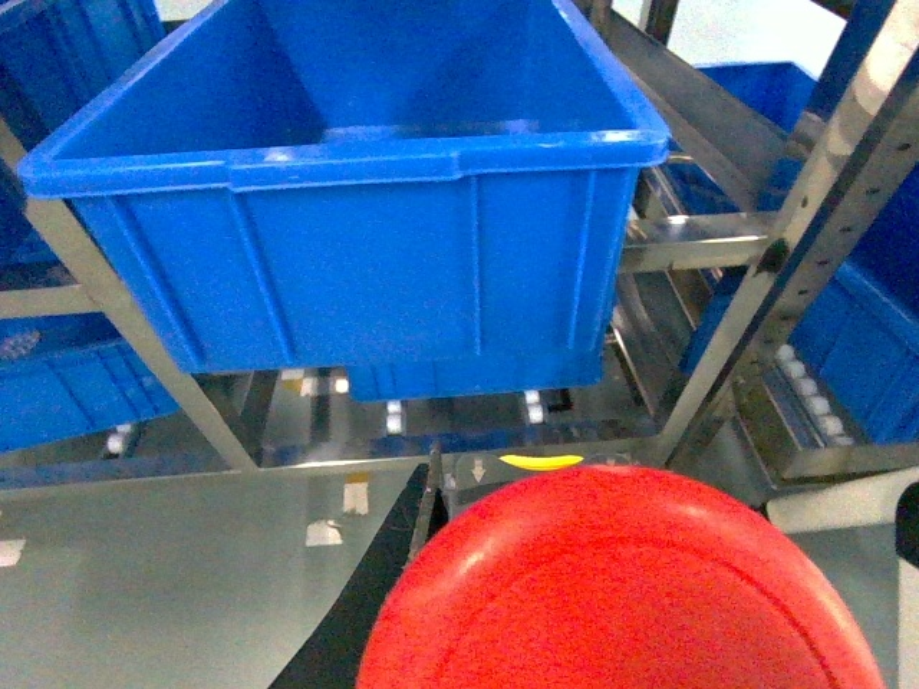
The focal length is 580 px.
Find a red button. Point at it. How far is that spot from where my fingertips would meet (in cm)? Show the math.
Where the fingertips would meet: pixel (520, 490), depth: about 10.0 cm
Red button: pixel (618, 582), depth: about 5.5 cm
Ahead = object depth - fingertip depth = 5.5 - 10.0 = -4.5 cm
Right of the fingertips: about 0.5 cm
Down from the fingertips: about -0.1 cm
Distance = sqrt(ahead^2 + right^2 + down^2) = sqrt((-4.5)^2 + 0.5^2 + (-0.1)^2) = 4.5 cm
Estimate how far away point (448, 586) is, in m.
0.063
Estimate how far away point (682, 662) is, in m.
0.051
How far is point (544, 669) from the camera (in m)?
0.063
